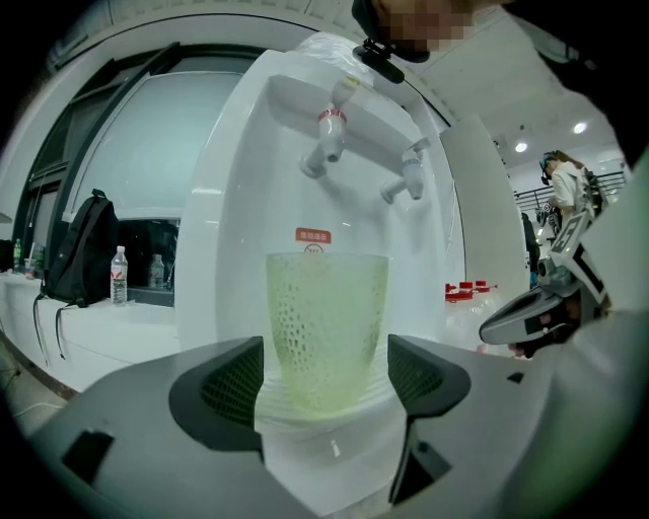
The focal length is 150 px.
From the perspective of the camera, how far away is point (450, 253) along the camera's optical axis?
3.237 feet

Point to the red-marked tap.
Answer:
[327, 138]

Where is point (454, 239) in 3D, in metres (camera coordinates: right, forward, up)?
(0.975, 0.960, 0.153)

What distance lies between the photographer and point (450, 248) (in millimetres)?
987

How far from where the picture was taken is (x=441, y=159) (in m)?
1.009

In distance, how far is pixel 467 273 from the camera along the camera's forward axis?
87.2cm

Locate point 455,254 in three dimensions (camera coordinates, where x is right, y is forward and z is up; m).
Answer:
(0.972, 0.951, 0.037)

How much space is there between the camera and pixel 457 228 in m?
0.939

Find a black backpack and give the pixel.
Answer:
[76,252]

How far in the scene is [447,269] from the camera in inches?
39.65

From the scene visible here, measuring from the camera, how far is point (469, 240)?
2.856 feet

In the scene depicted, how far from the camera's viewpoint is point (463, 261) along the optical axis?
0.896 meters
